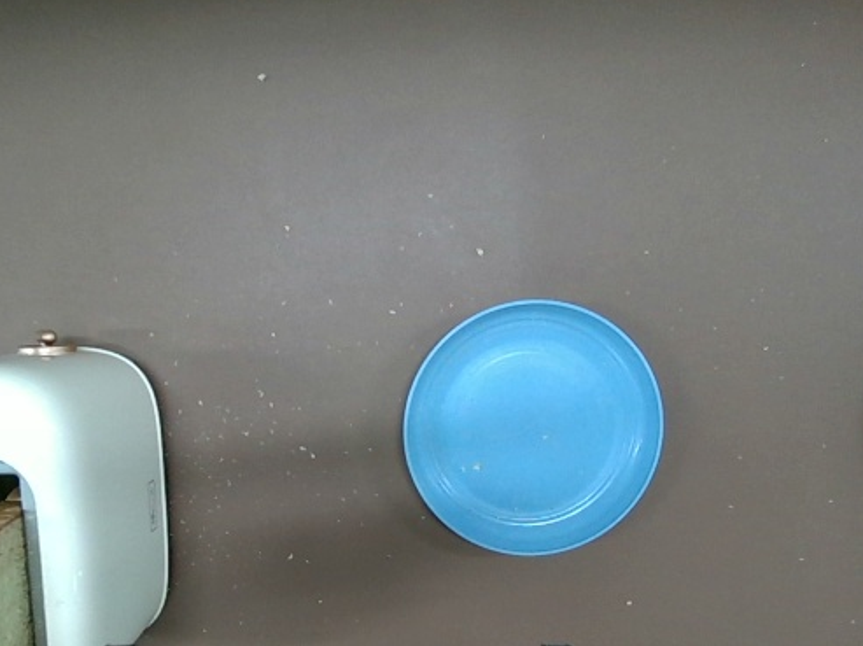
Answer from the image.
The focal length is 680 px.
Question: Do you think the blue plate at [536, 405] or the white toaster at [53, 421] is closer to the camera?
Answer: The white toaster is nearer.

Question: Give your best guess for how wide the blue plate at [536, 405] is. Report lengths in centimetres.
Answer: About 19.8 cm, judging by the image.

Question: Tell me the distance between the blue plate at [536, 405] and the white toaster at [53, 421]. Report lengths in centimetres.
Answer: About 34.1 cm.

